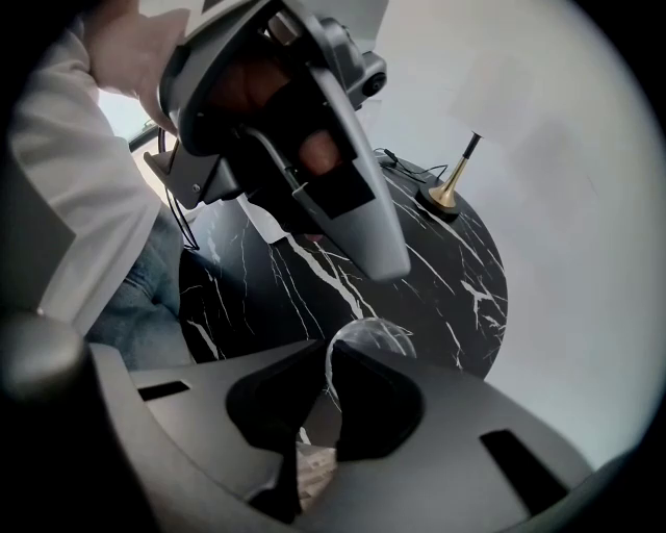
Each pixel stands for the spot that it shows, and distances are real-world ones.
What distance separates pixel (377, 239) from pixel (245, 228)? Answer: 31.5 cm
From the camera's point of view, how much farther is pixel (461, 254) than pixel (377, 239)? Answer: 22.0 cm
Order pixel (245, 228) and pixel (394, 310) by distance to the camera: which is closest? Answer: pixel (394, 310)
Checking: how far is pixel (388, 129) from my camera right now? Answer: 52.1 cm
